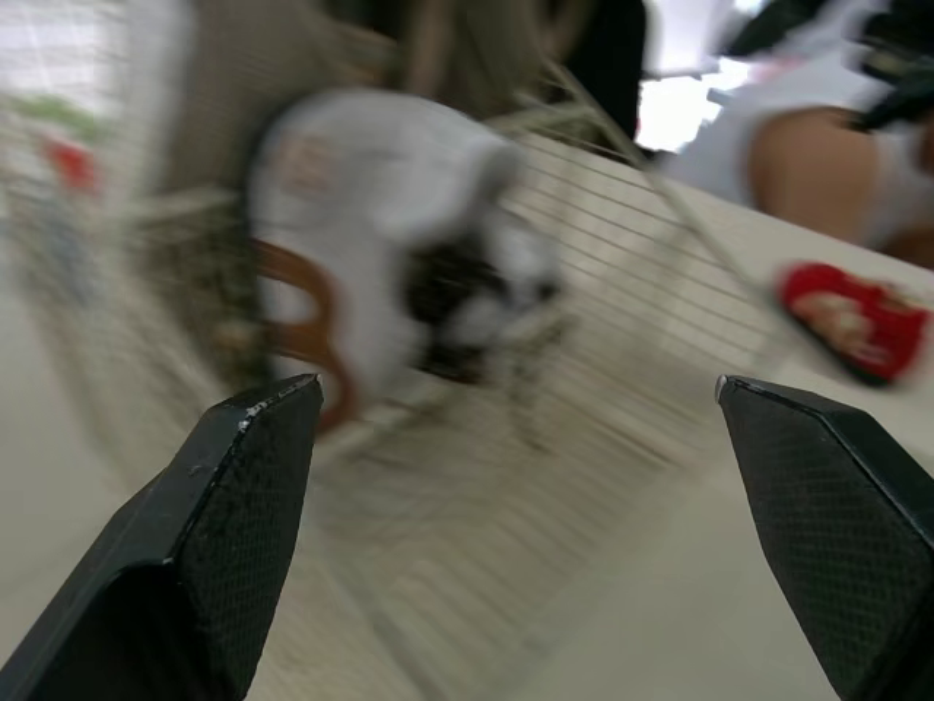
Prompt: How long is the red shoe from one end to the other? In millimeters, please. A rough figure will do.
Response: 124 mm

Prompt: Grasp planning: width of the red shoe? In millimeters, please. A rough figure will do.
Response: 70 mm

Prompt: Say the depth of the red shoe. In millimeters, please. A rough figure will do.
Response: 443 mm

